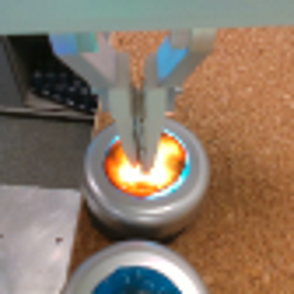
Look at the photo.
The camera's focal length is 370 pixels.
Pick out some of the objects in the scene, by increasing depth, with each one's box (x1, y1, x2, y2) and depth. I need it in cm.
silver round container: [63, 242, 206, 294], 15.3 cm
silver round container: [84, 119, 210, 238], 17.9 cm
silver metal plate: [0, 186, 80, 294], 64.2 cm

